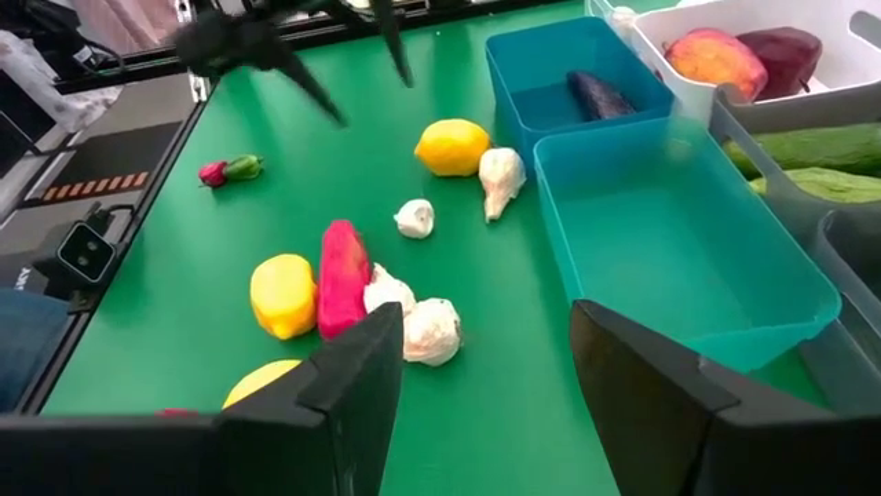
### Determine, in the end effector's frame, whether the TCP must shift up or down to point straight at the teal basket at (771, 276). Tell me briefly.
The gripper should go down.

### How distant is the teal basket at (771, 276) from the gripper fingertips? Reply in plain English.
Straight-line range from the fingertips to the teal basket at (771, 276): 25.4 centimetres.

